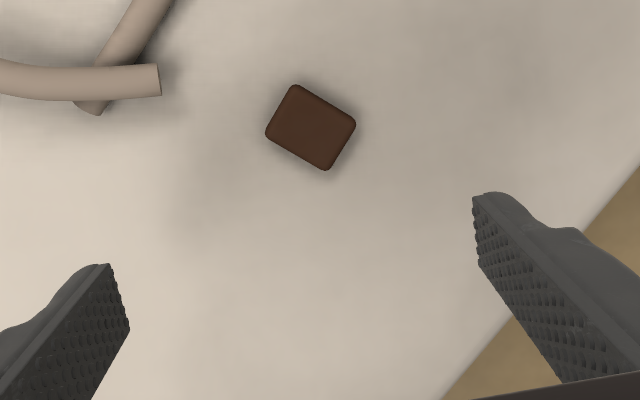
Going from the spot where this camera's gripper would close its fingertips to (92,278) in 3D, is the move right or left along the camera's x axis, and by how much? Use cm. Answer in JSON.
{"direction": "left", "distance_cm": 5.8}

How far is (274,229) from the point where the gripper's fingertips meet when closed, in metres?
0.069

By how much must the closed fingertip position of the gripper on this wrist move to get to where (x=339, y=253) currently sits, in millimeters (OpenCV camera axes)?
(16, 3, 72)

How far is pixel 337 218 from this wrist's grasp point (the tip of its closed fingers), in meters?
0.070

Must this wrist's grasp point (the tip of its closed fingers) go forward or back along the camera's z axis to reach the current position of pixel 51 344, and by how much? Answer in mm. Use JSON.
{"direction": "back", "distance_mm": 45}

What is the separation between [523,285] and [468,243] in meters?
0.119

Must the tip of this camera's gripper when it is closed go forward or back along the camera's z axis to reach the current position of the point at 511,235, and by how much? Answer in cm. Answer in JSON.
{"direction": "back", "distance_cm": 3.9}

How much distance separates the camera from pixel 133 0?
0.710 ft

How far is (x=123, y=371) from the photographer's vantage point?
27.0 cm

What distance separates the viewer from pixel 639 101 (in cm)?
24.1

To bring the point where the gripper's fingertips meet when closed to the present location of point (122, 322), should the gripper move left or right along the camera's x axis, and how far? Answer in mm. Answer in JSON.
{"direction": "left", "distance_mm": 53}

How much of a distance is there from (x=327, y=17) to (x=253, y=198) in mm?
78

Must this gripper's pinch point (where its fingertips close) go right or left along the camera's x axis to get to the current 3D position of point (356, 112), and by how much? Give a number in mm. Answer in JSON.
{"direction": "right", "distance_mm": 22}

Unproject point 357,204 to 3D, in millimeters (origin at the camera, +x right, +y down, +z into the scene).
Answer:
(16, 2, 250)

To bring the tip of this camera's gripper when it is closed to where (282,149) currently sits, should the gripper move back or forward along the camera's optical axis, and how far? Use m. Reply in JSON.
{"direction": "forward", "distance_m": 0.058}

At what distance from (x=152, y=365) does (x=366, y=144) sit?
13.8 cm

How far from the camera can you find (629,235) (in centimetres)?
103.3

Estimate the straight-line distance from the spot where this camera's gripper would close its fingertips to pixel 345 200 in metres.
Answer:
0.070

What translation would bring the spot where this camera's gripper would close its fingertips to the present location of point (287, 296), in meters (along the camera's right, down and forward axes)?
(-0.007, 0.022, 0.077)

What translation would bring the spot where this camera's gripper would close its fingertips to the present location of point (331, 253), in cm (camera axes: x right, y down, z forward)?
(1.2, 0.3, 7.2)
